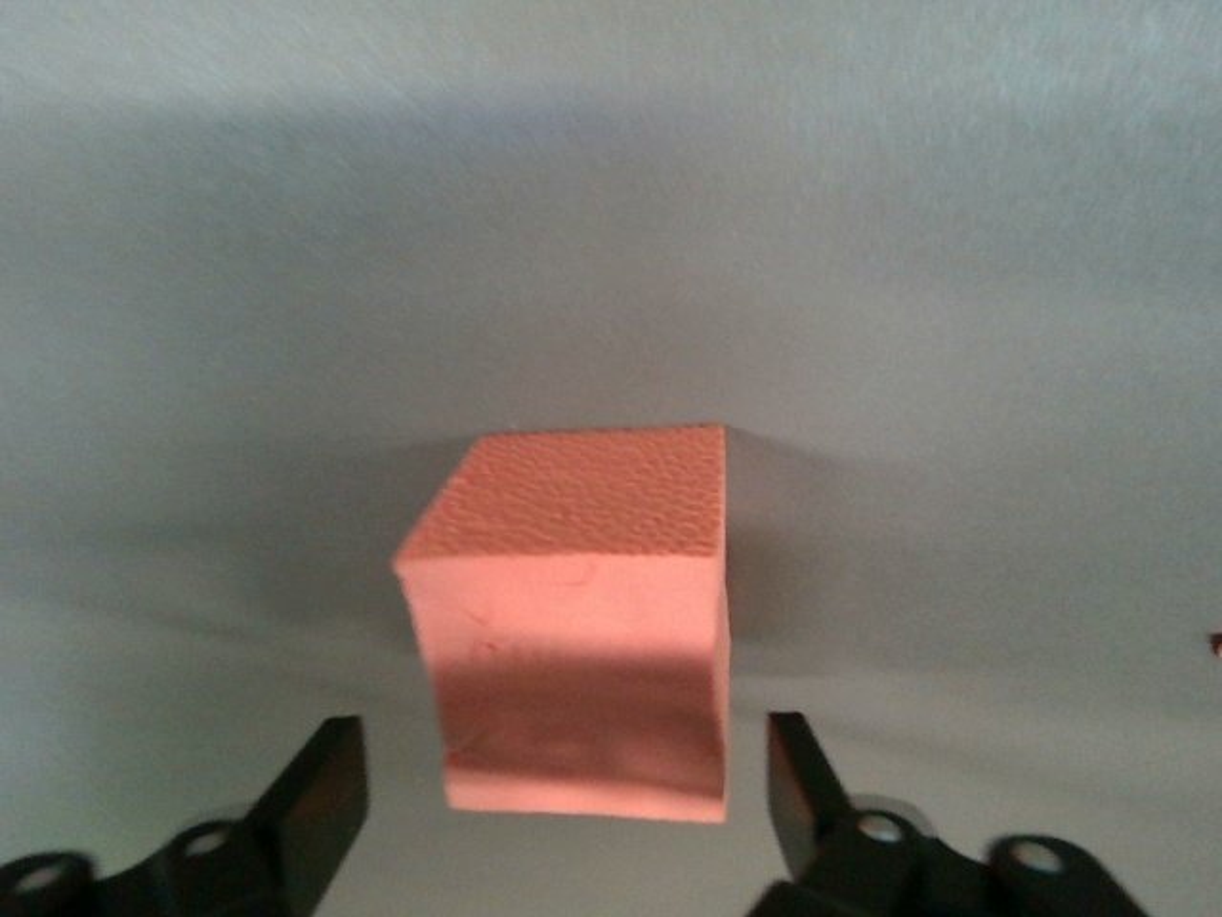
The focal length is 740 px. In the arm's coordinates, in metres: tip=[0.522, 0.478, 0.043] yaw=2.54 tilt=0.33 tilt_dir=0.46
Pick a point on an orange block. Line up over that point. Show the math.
Orange block: at (575, 621)
Spot straight below the gripper: (567, 730)
Gap right in the picture ≈ 0.004 m
Gap up in the picture ≈ 0.034 m
Picture right, in the arm's axes = (cos(yaw), sin(yaw)) = (cos(2.54), sin(2.54)) = (-0.824, 0.566)
Picture up, in the arm's axes = (-sin(yaw), cos(yaw)) = (-0.566, -0.824)
Move = gap right × picture right + gap up × picture up = 0.004 × (-0.824, 0.566) + 0.034 × (-0.566, -0.824) = (-0.023, -0.026) m
Target = tip + move = (0.522, 0.478) + (-0.023, -0.026) = (0.499, 0.452) m
Distance to move = √((-0.023)² + (-0.026)²) = 0.035 m
Lined up before the move (within 0.02 m)? 0.035 ≥ 0.02, so no
